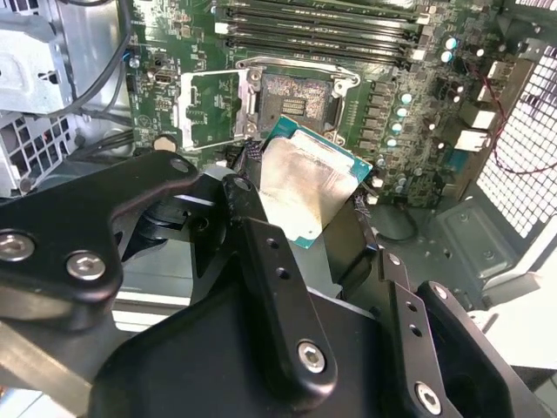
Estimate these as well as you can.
Pixel 337,264 is at a depth of 13.4 centimeters.
By my estimate, the cpu cover at 211,104 is 29.9 centimeters from the camera.
Measured from the camera, pixel 472,198 is 29.7 centimeters away.
The depth of pixel 311,95 is 29.0 centimeters.
From where the picture was taken, pixel 67,241 is about 6.4 centimeters away.
Between pixel 231,67 and pixel 526,145, the one closer to the camera is pixel 526,145.
